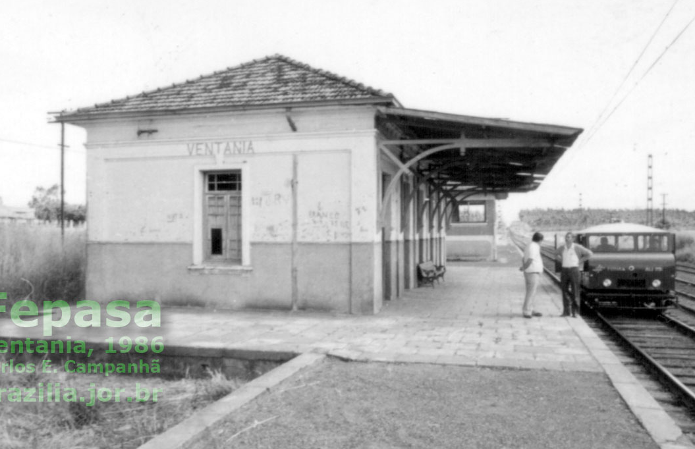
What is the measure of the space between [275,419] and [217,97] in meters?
7.89

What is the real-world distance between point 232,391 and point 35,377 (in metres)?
2.93

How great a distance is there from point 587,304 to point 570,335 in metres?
5.04

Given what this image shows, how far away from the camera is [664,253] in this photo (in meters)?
12.4

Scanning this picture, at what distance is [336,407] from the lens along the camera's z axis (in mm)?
5461

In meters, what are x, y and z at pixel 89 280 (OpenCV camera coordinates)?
(-5.03, 1.10, 12.41)

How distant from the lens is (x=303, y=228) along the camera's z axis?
11.3 meters

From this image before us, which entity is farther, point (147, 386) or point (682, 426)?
point (147, 386)

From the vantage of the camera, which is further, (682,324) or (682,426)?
(682,324)

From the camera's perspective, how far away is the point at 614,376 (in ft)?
21.1

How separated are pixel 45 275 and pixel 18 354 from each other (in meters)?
4.80

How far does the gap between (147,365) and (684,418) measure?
606cm

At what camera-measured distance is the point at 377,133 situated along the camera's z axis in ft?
35.9

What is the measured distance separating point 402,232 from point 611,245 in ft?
14.5

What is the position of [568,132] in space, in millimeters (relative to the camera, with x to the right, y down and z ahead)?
(3449, -1446, 9897)

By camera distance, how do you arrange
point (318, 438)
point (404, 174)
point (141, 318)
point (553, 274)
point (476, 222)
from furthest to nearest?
point (476, 222) → point (553, 274) → point (404, 174) → point (141, 318) → point (318, 438)

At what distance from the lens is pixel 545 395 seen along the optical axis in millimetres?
5846

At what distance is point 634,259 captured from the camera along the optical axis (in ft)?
39.6

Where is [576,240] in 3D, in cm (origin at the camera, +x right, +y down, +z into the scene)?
(492, 35, 1360)

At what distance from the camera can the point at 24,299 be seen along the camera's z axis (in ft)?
39.7

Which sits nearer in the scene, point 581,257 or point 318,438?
point 318,438

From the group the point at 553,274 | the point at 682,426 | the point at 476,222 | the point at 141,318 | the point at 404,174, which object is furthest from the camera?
the point at 476,222

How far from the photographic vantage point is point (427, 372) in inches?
263
